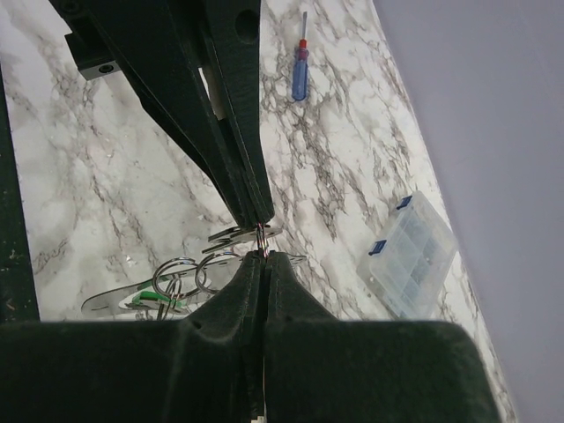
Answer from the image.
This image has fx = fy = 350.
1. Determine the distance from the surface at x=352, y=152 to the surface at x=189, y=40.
524 millimetres
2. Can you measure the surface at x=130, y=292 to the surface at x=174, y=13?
326 millimetres
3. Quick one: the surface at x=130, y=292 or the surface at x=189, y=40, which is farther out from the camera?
the surface at x=130, y=292
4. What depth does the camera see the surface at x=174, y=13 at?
98 millimetres
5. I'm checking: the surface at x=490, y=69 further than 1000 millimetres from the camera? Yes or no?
no
